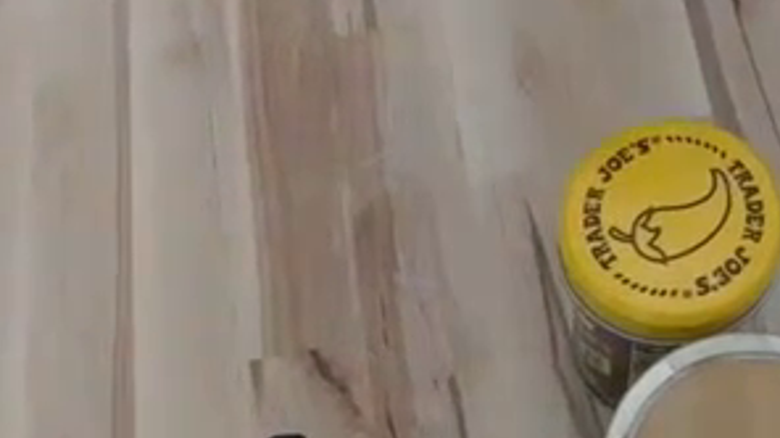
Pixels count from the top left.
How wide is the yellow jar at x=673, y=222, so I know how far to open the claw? 4.8 centimeters
